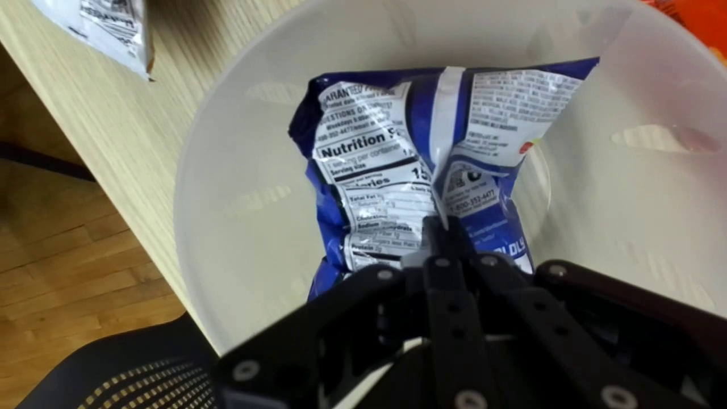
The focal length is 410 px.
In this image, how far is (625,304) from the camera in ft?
0.338

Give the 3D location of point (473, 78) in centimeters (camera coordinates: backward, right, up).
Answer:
(-14.9, 3.8, 4.4)

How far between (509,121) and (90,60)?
235 mm

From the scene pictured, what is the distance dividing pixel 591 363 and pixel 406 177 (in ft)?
0.316

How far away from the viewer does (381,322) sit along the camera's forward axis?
0.116 meters

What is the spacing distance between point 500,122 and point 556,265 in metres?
0.056

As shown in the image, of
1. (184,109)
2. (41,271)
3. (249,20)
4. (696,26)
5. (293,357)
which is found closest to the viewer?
(293,357)

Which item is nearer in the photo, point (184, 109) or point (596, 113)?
point (596, 113)

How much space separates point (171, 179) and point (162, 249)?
0.055 meters

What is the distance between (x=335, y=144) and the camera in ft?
0.533

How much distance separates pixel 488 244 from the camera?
171 mm

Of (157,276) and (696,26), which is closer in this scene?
(696,26)

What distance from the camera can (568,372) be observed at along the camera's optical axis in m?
0.075

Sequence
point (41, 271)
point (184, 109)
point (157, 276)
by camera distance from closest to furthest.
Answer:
point (184, 109), point (157, 276), point (41, 271)

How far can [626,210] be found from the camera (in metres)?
0.206

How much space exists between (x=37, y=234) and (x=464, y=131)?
5.339 ft

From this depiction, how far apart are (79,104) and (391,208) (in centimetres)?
21.2

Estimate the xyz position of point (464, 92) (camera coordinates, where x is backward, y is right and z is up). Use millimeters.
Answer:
(-147, 34, 38)

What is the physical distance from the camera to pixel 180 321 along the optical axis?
62.1 centimetres

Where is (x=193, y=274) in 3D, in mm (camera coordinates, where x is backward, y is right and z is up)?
(-181, -76, -32)

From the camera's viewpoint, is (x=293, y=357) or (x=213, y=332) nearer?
(x=293, y=357)

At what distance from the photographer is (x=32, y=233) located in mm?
1343

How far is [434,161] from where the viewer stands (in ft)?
0.504
